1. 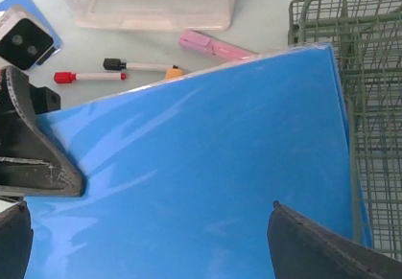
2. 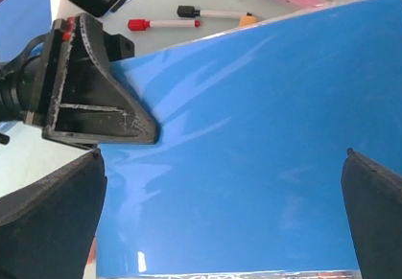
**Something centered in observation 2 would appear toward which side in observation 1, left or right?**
left

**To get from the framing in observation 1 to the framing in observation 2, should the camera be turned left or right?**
left

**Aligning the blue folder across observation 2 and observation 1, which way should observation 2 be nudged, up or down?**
down

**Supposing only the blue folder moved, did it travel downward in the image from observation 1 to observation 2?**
no

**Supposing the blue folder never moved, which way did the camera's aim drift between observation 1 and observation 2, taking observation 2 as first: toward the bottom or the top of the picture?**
the top

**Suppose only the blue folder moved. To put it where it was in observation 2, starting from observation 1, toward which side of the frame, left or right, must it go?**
right

